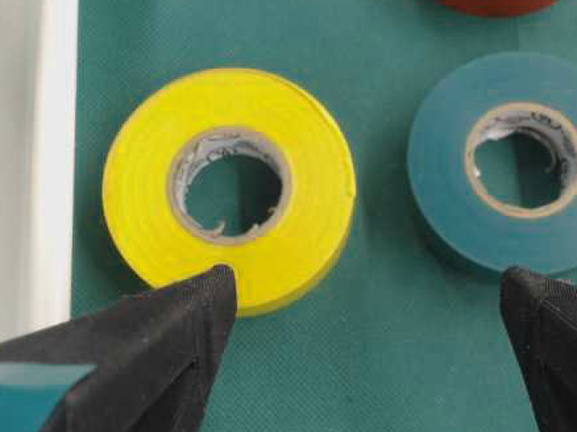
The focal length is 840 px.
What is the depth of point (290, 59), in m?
0.273
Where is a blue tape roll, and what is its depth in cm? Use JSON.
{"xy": [538, 96], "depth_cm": 25.5}
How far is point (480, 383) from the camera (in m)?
0.251
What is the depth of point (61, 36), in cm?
22.7
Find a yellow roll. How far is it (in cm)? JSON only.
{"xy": [212, 113], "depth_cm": 25.0}
